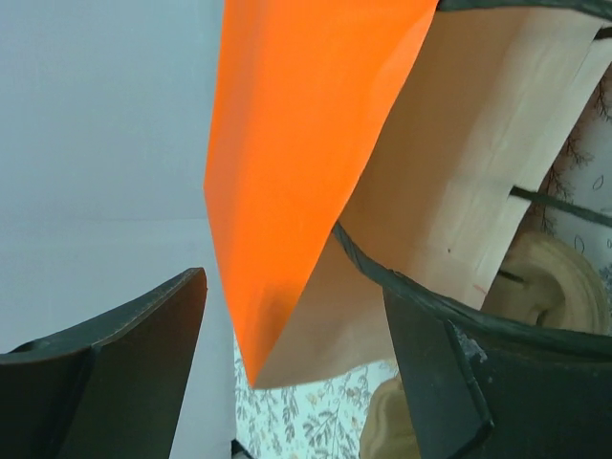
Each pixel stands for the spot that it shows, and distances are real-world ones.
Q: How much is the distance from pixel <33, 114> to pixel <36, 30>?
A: 0.10 m
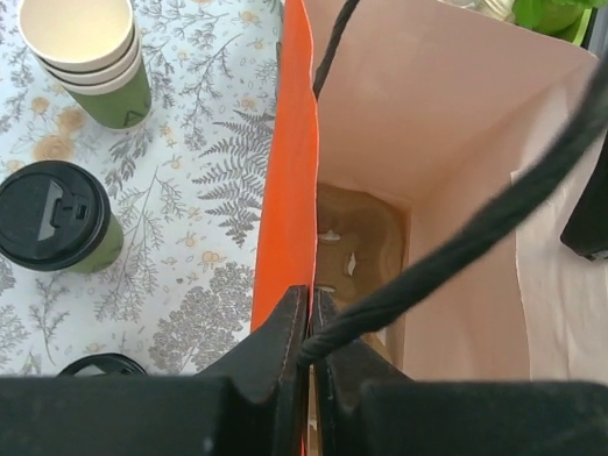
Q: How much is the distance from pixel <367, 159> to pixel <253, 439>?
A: 0.39 m
